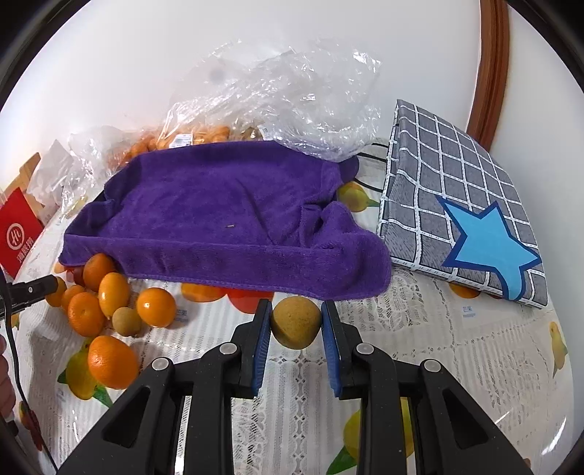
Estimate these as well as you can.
**Depth of the spot at pixel (180,175) from the viewer?**
Approximately 300 millimeters.

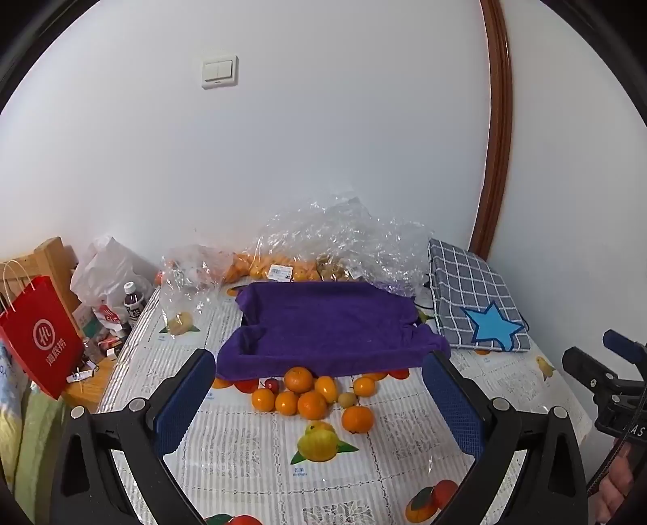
**Depth of the spot at pixel (269,125) from the viewer?**
Approximately 510 millimeters.

